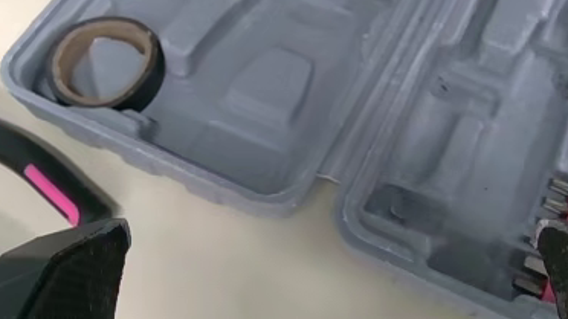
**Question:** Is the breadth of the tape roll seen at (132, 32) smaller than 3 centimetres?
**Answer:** No.

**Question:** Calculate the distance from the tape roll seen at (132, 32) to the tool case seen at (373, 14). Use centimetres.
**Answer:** 9.3 centimetres.

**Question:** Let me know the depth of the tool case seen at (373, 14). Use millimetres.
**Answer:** 233 millimetres.

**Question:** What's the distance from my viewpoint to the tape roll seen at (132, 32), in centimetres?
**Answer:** 22.5 centimetres.

